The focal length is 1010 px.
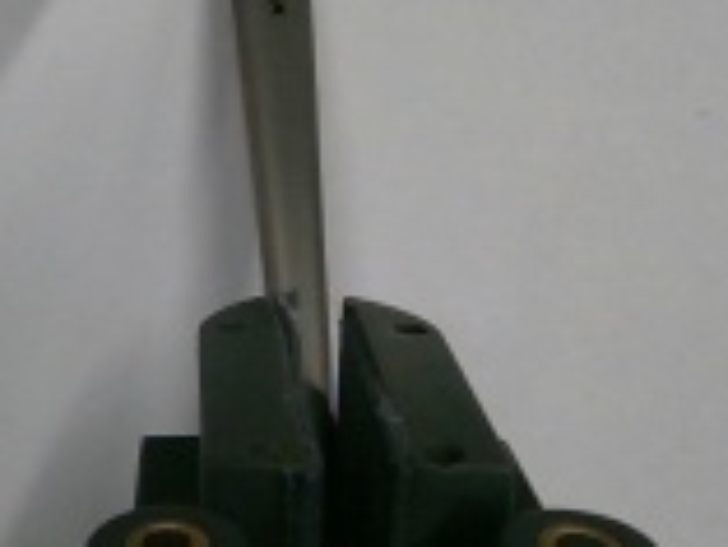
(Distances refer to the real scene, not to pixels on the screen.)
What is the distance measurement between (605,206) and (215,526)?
10.2 cm

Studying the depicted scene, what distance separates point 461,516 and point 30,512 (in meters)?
0.06

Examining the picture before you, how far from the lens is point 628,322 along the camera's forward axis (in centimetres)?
14.7

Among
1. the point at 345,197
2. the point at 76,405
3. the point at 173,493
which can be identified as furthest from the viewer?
the point at 345,197

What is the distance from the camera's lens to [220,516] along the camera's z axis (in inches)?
2.97

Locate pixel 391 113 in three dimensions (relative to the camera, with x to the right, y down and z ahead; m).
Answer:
(0.004, -0.024, 0.156)

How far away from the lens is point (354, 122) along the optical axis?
154 mm

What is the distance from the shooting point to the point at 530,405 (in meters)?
0.14

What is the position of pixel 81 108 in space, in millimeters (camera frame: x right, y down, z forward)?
(-42, -24, 145)

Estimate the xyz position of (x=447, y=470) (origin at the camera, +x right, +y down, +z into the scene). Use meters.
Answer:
(0.006, 0.015, 0.075)

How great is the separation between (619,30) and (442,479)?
0.12 metres

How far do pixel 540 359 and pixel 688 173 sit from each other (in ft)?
0.14

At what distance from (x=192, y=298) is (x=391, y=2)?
0.06 meters

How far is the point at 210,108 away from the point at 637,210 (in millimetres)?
65

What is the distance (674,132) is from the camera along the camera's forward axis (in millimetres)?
166

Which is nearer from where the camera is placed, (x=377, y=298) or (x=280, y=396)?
(x=280, y=396)

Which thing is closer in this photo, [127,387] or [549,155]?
[127,387]

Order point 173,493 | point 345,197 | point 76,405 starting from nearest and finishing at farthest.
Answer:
point 173,493
point 76,405
point 345,197

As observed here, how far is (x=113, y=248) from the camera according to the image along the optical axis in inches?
5.34

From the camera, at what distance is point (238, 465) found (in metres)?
0.08

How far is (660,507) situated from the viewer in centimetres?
13.4

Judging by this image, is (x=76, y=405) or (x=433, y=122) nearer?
(x=76, y=405)

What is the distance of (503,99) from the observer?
162 millimetres
